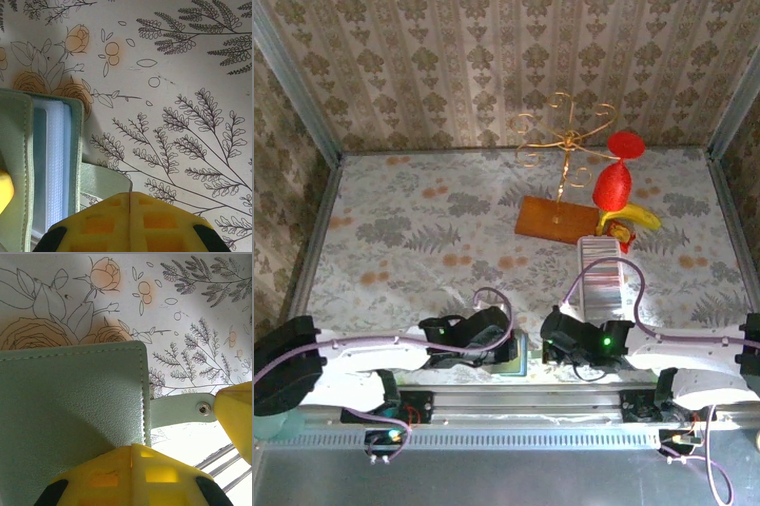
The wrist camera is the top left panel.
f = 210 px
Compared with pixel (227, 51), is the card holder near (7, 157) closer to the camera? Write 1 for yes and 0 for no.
0

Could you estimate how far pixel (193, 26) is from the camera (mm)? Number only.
99

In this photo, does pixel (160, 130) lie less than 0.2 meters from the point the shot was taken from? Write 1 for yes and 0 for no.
1

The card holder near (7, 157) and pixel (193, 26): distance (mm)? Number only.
123

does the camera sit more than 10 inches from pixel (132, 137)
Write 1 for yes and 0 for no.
0

